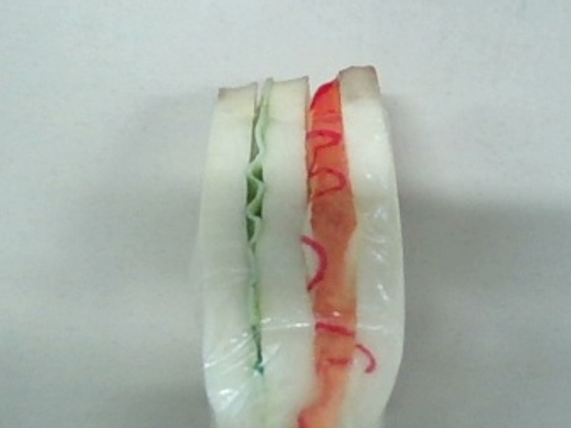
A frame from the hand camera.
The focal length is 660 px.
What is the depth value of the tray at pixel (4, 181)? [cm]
23.3
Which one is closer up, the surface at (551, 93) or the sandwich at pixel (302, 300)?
sandwich at pixel (302, 300)
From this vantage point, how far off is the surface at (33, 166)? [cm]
23.1
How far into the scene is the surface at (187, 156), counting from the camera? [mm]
228
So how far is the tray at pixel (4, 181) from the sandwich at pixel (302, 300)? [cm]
14.1
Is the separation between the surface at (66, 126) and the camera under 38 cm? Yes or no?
Yes
